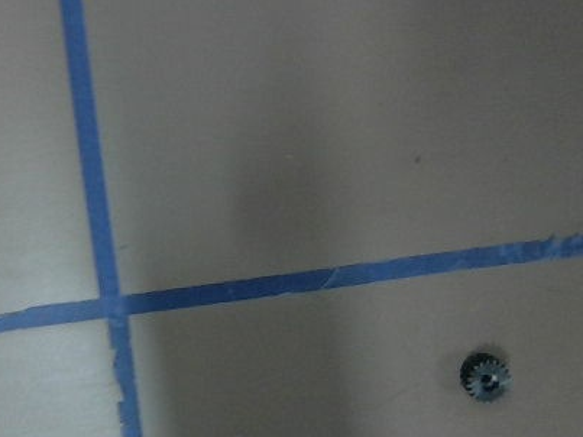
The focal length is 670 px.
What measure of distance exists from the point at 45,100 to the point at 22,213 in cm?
5.4

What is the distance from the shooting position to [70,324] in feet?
1.033

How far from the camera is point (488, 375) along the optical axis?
0.337 m

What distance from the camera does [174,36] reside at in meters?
0.304

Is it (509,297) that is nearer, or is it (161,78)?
(161,78)

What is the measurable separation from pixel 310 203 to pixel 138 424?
138mm

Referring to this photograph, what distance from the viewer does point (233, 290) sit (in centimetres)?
32.1

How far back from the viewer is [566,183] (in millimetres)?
332

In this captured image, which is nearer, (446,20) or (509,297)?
(446,20)

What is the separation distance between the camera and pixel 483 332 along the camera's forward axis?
33.7cm

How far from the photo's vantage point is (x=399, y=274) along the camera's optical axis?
32.9 centimetres

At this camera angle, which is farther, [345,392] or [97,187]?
[345,392]

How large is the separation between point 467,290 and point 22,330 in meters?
0.216

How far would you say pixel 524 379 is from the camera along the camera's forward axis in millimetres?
343

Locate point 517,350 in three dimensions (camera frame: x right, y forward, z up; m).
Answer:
(0.111, 0.340, -0.066)

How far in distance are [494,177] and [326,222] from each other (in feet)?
0.270

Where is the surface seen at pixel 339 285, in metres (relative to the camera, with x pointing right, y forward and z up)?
(0.023, 0.326, -0.033)

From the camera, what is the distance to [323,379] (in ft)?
1.089

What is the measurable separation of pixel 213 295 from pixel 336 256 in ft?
0.204

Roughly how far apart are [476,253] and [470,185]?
0.033 m

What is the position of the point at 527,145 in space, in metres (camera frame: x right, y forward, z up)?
(0.111, 0.328, 0.034)
